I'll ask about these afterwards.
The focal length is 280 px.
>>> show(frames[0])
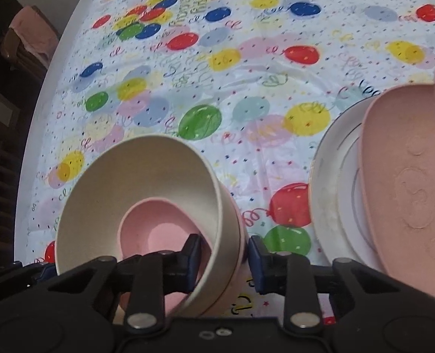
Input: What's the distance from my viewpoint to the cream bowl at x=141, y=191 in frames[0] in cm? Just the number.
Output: 16.7
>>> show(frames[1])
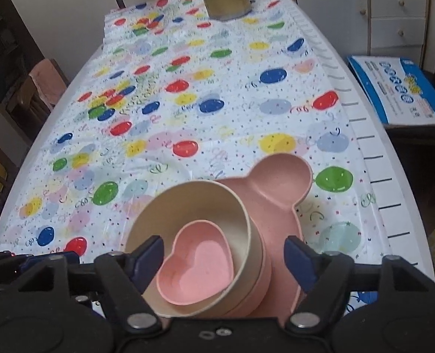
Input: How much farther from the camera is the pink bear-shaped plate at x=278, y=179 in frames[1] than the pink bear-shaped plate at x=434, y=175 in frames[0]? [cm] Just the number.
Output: 10.1
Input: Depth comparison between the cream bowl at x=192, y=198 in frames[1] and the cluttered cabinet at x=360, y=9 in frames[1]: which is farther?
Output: cluttered cabinet
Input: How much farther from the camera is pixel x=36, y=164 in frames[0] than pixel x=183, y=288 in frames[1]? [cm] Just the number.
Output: 16.0
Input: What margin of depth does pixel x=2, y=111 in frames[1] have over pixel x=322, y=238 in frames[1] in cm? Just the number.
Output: 152.8
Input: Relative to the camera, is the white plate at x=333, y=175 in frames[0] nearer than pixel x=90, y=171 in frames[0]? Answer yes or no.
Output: No.
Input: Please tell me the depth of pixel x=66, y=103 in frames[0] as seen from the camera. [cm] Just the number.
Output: 41.5
